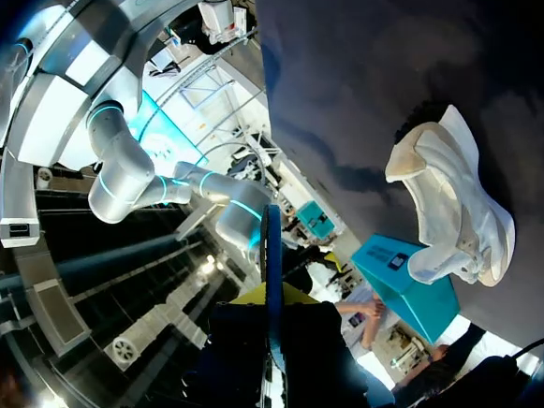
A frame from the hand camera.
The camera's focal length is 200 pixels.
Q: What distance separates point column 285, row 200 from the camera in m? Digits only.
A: 4.54
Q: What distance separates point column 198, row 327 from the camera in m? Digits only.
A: 4.74
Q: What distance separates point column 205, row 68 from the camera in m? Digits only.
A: 2.61
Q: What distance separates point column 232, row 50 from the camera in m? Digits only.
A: 2.11
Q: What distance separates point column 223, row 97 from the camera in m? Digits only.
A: 3.32
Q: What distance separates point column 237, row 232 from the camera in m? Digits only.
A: 0.50
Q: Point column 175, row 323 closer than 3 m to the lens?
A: nope
